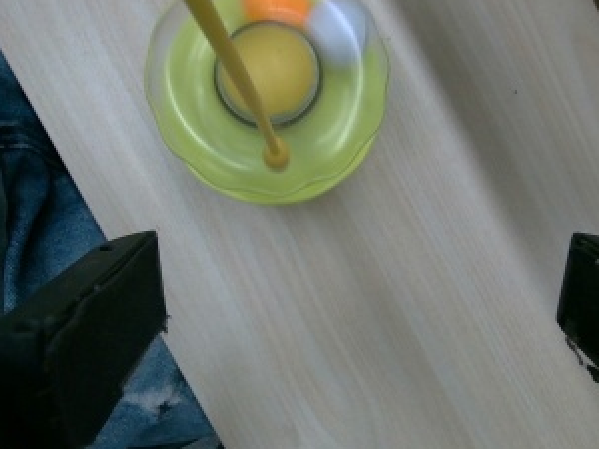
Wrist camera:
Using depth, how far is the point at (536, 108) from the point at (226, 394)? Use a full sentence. Going straight from the point at (536, 108) to the point at (226, 394) covers 20.1 cm.
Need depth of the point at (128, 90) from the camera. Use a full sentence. Looking through the camera, the point at (128, 90) is about 20.8 cm away.
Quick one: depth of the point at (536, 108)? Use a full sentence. The range from the camera to the point at (536, 108) is 19.7 cm.
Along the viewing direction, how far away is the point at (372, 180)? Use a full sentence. The camera is separated from the point at (372, 180) by 20.3 cm.
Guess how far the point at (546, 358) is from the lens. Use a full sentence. Along the camera's viewing axis, the point at (546, 358) is 20.3 cm out.
